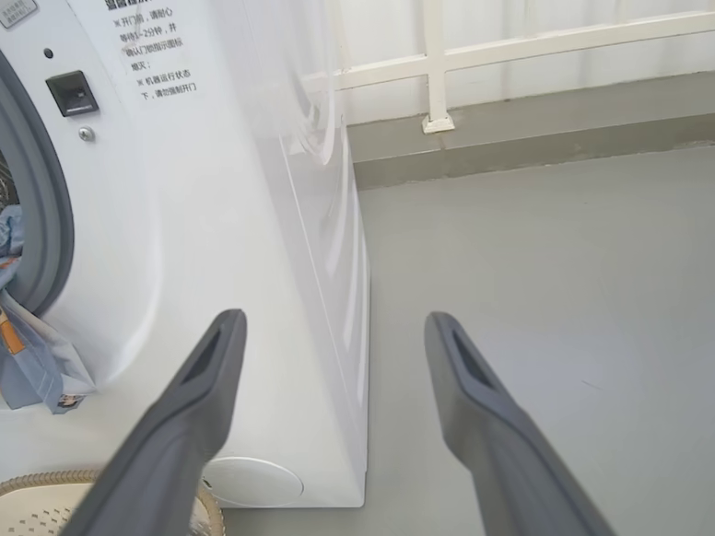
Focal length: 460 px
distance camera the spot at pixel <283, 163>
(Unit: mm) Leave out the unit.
270

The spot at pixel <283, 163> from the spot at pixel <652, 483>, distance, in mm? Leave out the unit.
460

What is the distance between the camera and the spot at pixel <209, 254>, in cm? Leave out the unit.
26.5

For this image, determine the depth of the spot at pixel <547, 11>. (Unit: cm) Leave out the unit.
84.5

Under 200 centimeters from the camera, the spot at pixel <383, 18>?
Yes

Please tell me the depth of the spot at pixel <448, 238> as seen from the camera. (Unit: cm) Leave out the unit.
82.0

